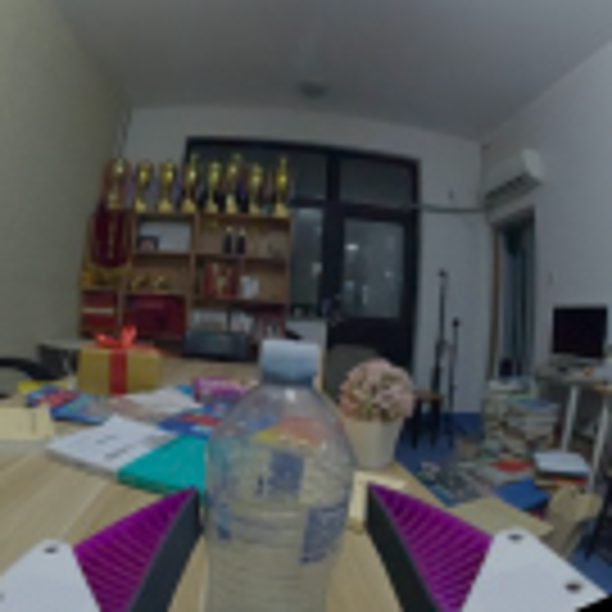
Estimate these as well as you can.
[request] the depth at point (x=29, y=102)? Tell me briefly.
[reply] The camera sees point (x=29, y=102) at a depth of 1.80 m.
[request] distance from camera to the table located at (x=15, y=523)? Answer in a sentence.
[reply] The z-distance from the camera to the table located at (x=15, y=523) is 0.27 m.
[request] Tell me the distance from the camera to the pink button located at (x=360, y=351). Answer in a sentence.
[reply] This image doesn't seem to have a pink button in it.
